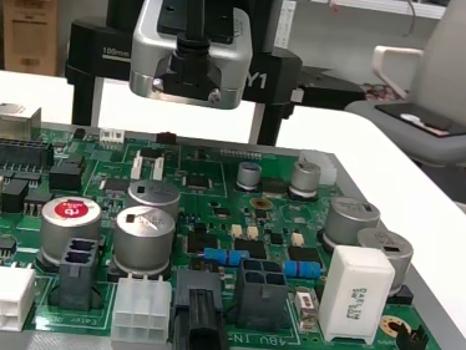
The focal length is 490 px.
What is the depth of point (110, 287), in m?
0.144
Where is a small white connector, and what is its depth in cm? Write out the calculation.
Pixel: (356, 290)
Endpoints: (346, 336), (367, 248)
Size in the image = sqrt((367 - 346)^2 + (336 - 248)^2) = 90 px
Actual size: about 2.5 cm
Depth = focal length * actual size / size in the image = 490 * 2.5 / 90 = 13.6 cm
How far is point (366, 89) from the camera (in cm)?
271.7
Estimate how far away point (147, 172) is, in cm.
22.3
